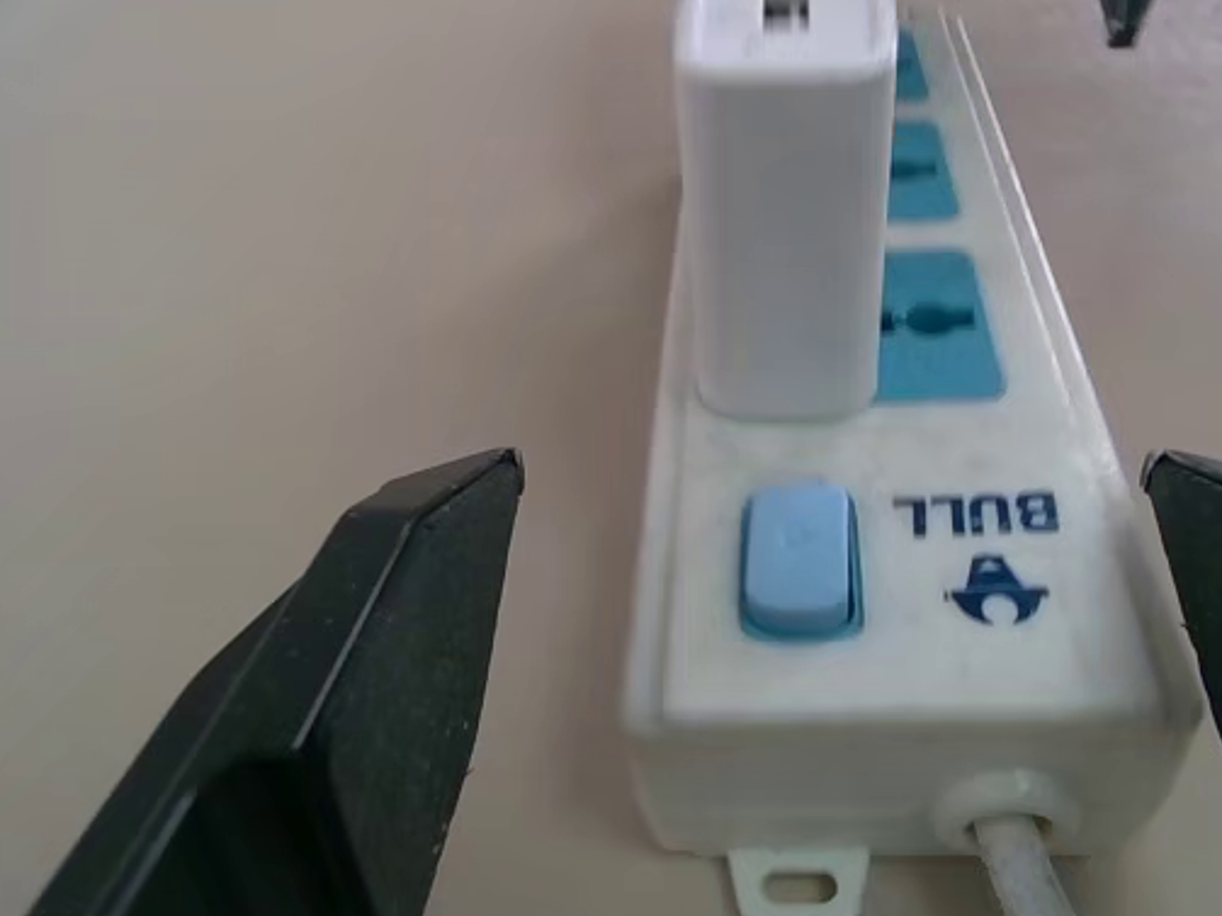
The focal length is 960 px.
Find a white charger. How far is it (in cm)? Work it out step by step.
Position in the image: (785, 30)
Edge pixels: (683, 182), (887, 182)
Size in pixels = 887 - 683 = 204 px
Physical size ≈ 2.2 cm
Distance from the camera = focal length * physical size / size in pixels = 960 * 2.2 / 204 = 10.4 cm
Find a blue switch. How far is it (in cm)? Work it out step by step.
Position in the image: (798, 528)
Edge pixels: (742, 561), (858, 561)
Size in pixels = 858 - 742 = 116 px
Physical size ≈ 1.3 cm
Distance from the camera = focal length * physical size / size in pixels = 960 * 1.3 / 116 = 10.8 cm
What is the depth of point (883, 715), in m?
0.094
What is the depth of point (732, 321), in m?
0.115
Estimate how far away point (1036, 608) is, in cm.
10.1
